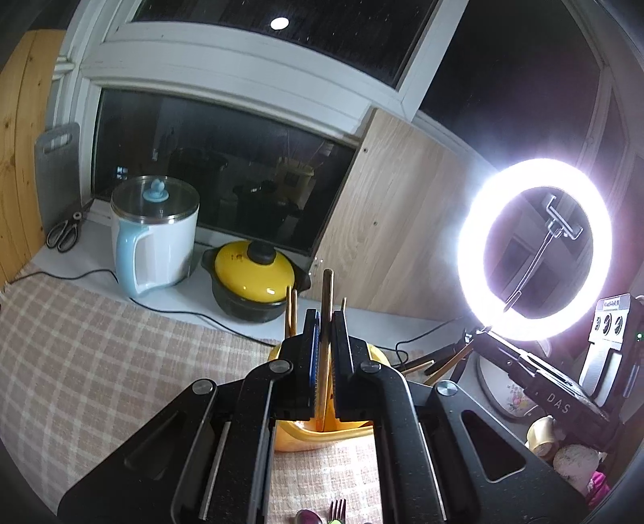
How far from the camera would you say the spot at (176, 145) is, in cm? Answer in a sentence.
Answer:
The distance between the lens and the spot at (176, 145) is 42.7 cm.
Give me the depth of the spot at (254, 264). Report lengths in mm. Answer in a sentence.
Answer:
Looking through the camera, the spot at (254, 264) is about 393 mm away.
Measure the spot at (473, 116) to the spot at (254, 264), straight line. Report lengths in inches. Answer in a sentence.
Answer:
A straight line from the spot at (473, 116) to the spot at (254, 264) would be 23.7 in long.
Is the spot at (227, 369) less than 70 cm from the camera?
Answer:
yes
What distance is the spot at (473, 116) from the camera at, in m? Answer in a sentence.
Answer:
From where the picture was taken, the spot at (473, 116) is about 0.460 m away.
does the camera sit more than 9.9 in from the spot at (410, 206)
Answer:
yes
